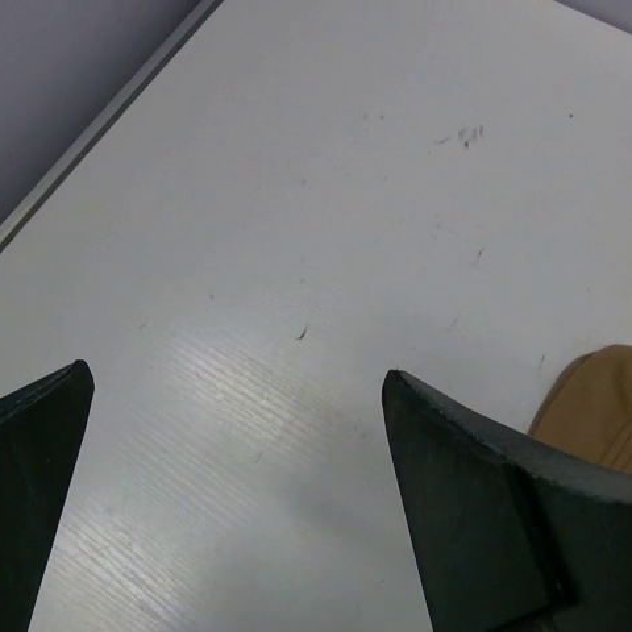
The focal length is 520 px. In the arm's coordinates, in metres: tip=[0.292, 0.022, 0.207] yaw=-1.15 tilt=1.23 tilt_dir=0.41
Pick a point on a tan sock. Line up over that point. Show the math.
Tan sock: at (610, 411)
Going straight down, the gripper lands at: (237, 449)
Gap right in the picture ≈ 0.244 m
Gap up in the picture ≈ 0.026 m
Picture right, in the arm's axes = (cos(yaw), sin(yaw)) = (cos(-1.15), sin(-1.15)) = (0.408, -0.913)
Picture up, in the arm's axes = (-sin(yaw), cos(yaw)) = (0.913, 0.408)
Move = gap right * picture right + gap up * picture up = 0.244 * (0.408, -0.913) + 0.026 * (0.913, 0.408) = (0.123, -0.212) m
New position = tip + move = (0.292, 0.022) + (0.123, -0.212) = (0.415, -0.190) m
Length of the move = sqrt(0.123^2 + (-0.212)^2) = 0.245 m
Lined up before the move (within 0.02 m)? 0.245 >= 0.02, so no
